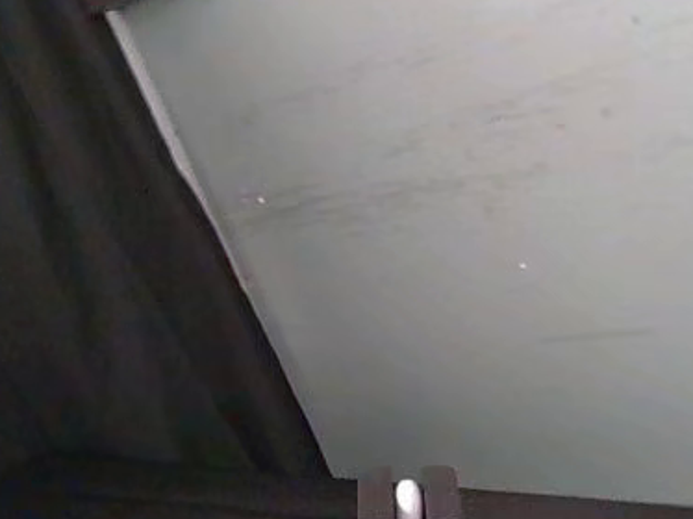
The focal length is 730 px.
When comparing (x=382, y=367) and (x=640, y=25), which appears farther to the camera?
(x=382, y=367)

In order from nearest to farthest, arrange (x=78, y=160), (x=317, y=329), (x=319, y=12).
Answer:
(x=319, y=12) → (x=78, y=160) → (x=317, y=329)

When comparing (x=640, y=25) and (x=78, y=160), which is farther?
(x=78, y=160)

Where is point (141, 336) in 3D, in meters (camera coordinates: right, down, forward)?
(-0.276, 0.103, 0.997)

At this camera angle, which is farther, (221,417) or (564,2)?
(221,417)

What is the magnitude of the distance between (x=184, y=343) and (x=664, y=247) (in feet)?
2.071

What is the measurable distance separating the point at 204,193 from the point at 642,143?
0.579 metres

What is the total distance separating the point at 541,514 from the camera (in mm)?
466

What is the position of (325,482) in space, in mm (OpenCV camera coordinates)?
(-17, 181, 605)

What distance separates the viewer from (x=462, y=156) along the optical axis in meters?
0.760

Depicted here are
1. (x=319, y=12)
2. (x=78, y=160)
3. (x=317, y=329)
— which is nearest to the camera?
(x=319, y=12)

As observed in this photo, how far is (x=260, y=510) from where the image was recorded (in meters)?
0.608

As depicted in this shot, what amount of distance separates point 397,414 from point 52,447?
1.480ft

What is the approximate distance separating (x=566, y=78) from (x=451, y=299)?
0.972 feet

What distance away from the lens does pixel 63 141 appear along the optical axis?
925 millimetres

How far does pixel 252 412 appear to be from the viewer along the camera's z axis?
1035mm

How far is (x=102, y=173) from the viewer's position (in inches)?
37.26

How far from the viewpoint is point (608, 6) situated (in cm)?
61.5

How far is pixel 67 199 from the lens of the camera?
0.937 metres

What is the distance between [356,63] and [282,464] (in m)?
0.588

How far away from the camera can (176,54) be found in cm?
91.3

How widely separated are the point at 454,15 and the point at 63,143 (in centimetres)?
52.8

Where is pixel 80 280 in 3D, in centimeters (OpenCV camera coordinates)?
(-34.6, 2.7, 95.8)
